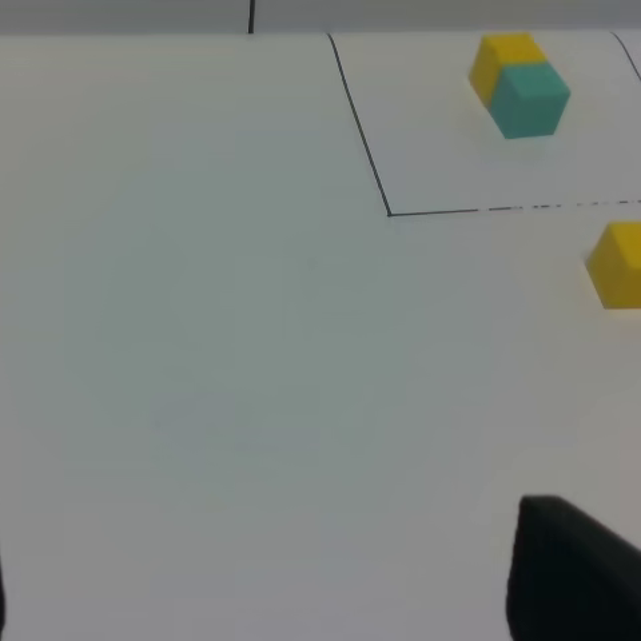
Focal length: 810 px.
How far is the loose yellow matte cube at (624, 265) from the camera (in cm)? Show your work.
Physical size: about 5.4 cm
Opposite edges: (624, 222), (624, 309)
Apparent size = 309 - 222 = 87 px
Depth = focal length * physical size / apparent size = 810 * 5.4 / 87 = 50.3 cm
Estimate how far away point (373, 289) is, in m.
0.52
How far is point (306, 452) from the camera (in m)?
0.44
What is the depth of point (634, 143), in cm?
62.2
